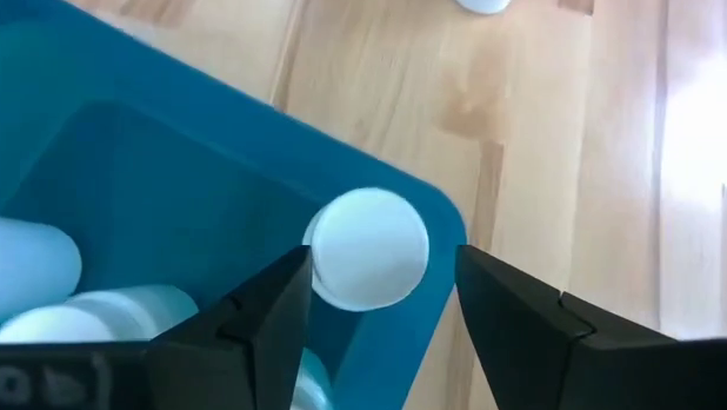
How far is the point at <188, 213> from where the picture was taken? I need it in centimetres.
The point at <188, 213> sits about 16.9 cm away.

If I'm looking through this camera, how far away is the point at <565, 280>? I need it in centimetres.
Somewhere near 19.0 cm.

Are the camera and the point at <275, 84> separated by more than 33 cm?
nope

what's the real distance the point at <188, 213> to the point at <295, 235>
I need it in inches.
Best guess: 1.9 in.

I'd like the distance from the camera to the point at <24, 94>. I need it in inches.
Somewhere near 6.6 in.

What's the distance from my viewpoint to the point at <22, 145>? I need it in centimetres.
Around 16.4 cm.

